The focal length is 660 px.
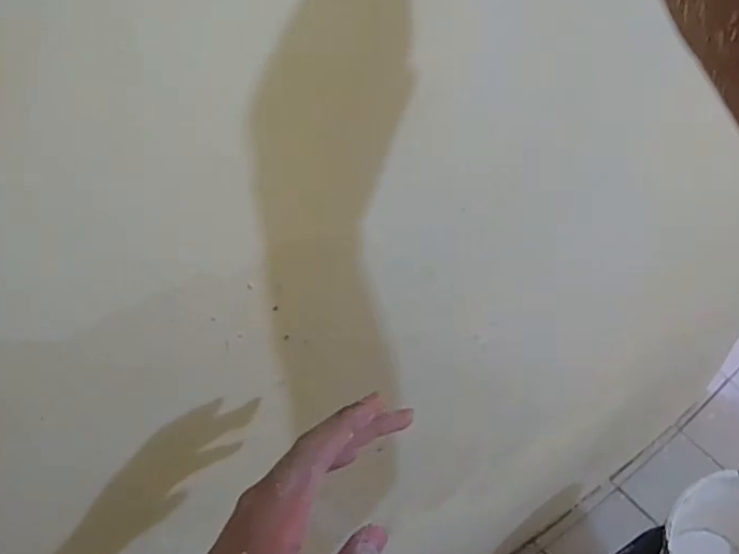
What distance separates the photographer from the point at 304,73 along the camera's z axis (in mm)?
317

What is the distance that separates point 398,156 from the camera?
15.85 inches

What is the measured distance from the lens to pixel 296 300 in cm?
43.1

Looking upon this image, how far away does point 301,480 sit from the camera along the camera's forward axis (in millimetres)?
309

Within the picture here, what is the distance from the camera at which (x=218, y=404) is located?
1.539 ft

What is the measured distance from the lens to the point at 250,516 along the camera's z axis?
0.315m

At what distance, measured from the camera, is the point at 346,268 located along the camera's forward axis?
17.32 inches
